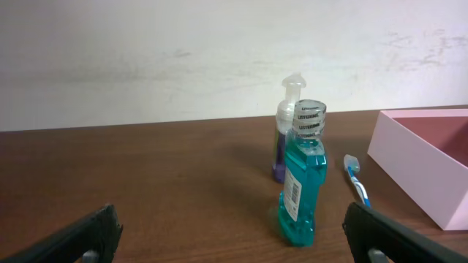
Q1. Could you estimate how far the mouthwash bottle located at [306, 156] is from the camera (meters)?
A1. 0.244 meters

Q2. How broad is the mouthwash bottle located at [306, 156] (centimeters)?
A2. 4.6 centimeters

